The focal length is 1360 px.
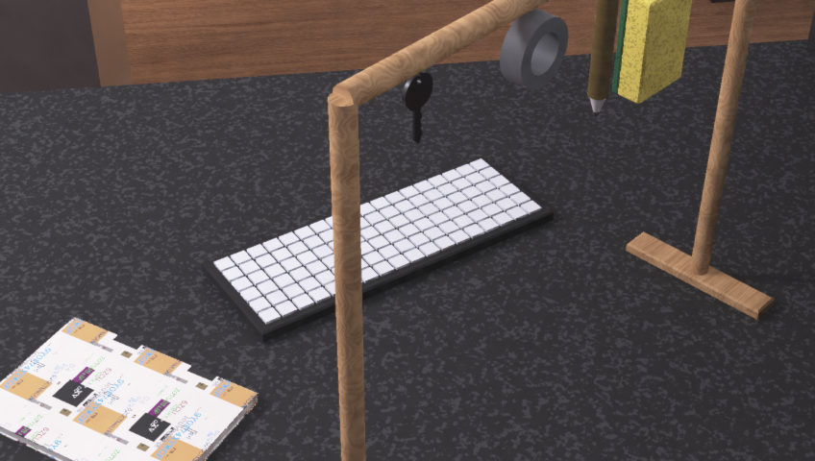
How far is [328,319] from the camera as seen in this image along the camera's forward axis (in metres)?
1.35

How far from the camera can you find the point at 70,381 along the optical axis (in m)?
1.26

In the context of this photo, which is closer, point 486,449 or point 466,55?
point 486,449

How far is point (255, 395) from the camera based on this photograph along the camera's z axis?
4.098 ft

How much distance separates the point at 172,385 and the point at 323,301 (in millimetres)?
178

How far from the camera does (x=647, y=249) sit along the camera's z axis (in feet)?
4.66

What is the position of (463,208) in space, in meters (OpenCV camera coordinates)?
(0.061, -0.023, 1.466)

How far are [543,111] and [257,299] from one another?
1.588ft

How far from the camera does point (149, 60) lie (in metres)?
3.01

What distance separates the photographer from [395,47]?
3062 mm

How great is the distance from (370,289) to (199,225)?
224 mm

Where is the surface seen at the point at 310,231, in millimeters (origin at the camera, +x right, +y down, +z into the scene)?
(-102, 2, 1433)

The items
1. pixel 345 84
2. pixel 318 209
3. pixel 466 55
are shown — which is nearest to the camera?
pixel 345 84

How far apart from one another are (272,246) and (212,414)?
0.24m

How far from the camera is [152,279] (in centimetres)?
139.8

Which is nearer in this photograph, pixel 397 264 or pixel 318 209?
pixel 397 264

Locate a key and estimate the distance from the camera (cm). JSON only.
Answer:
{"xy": [416, 99], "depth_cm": 89.7}

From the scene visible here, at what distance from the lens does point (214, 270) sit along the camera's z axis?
4.551 ft
